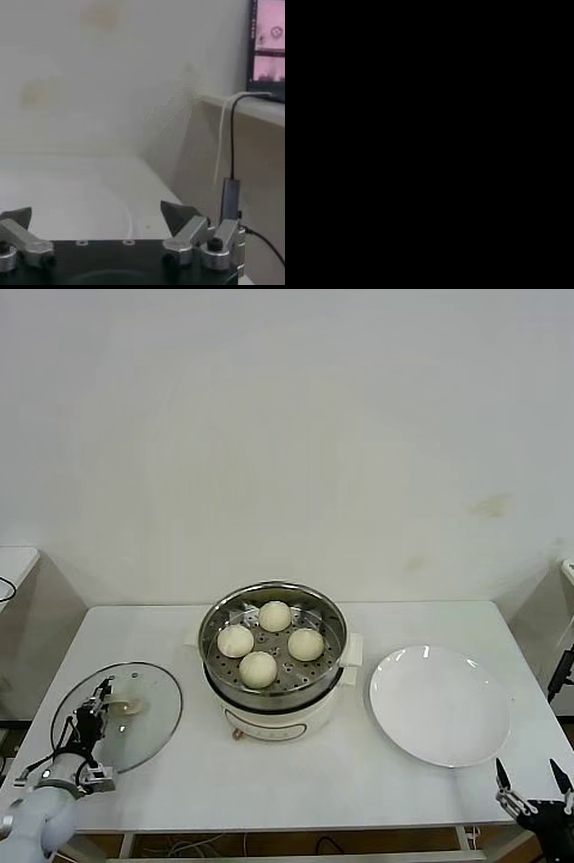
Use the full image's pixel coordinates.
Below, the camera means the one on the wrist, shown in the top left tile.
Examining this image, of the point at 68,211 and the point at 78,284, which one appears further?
the point at 68,211

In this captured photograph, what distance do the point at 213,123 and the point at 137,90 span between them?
0.698 feet

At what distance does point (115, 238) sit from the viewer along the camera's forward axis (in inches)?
15.72

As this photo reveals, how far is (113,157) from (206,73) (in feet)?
0.99

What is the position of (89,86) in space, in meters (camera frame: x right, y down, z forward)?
(-0.123, -0.129, 0.736)

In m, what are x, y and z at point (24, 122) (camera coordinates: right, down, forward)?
(-0.270, -0.045, 0.709)

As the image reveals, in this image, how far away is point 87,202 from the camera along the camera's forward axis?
0.49 m

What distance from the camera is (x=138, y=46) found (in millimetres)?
751

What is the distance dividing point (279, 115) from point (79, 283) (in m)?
0.49

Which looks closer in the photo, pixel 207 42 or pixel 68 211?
pixel 68 211

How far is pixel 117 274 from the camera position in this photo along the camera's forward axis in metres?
0.14

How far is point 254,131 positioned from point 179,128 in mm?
184

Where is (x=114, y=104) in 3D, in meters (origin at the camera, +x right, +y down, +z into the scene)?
(-0.069, -0.090, 0.763)

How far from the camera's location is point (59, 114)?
0.73 meters

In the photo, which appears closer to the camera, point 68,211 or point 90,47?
point 68,211

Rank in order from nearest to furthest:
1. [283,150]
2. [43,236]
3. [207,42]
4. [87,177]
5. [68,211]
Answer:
1. [43,236]
2. [68,211]
3. [87,177]
4. [207,42]
5. [283,150]

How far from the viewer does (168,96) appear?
0.80m

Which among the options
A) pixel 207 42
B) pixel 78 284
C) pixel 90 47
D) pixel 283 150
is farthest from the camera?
pixel 283 150

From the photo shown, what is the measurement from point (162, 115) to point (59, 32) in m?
0.31

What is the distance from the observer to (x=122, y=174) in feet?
2.17

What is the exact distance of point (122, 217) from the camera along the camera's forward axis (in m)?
0.44

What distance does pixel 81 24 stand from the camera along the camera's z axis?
0.70 metres

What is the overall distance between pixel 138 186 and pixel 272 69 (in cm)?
46.0
